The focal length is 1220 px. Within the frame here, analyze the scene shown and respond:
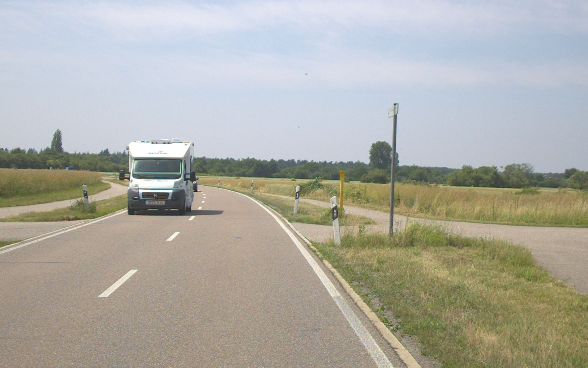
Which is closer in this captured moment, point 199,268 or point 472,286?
point 472,286

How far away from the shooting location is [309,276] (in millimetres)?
17725

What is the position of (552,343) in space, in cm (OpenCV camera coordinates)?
(233, 143, 1106)

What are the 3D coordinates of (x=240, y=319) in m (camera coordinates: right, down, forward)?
(-0.55, 1.38, 12.58)

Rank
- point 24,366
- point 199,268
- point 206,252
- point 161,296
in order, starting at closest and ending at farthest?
point 24,366
point 161,296
point 199,268
point 206,252

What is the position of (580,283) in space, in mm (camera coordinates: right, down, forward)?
(4298, 1490, 18383)

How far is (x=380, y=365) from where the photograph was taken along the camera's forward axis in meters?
9.73

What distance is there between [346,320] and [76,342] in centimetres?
305

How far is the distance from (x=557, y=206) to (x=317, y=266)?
28.8 meters

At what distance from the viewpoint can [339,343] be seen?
1091cm

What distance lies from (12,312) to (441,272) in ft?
26.2

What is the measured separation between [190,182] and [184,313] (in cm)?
3142

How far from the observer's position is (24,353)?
398 inches

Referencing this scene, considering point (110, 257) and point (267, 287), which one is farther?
point (110, 257)

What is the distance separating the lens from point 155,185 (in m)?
44.0

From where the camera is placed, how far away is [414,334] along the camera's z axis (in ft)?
38.5

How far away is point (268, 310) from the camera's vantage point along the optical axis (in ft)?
44.4

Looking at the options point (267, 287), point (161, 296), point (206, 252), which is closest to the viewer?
point (161, 296)

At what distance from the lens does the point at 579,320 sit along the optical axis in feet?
43.9

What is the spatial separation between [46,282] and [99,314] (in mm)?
3710

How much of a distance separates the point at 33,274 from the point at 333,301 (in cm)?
561

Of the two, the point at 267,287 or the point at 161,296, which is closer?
the point at 161,296

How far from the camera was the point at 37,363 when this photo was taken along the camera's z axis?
965 centimetres
